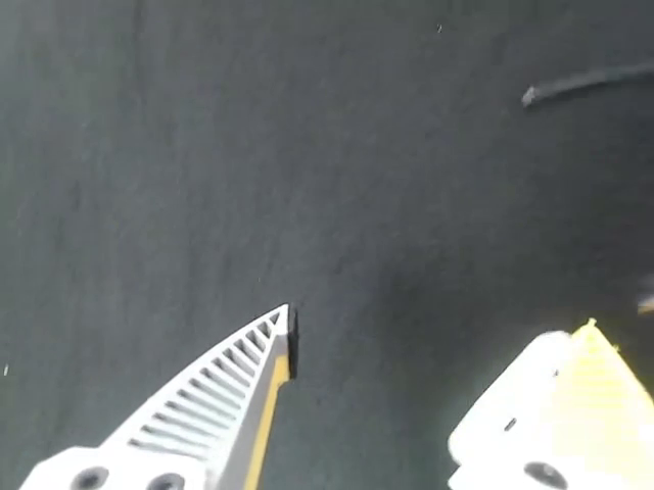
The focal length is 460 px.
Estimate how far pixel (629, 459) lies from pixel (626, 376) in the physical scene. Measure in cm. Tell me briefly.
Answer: That's roughly 2.0 cm.
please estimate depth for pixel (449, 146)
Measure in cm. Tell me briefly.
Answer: Pixel (449, 146) sits about 18.4 cm away.
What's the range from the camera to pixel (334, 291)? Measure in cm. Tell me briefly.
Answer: Estimated at 17.9 cm.
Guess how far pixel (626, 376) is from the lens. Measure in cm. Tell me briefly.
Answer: About 8.8 cm from the camera.
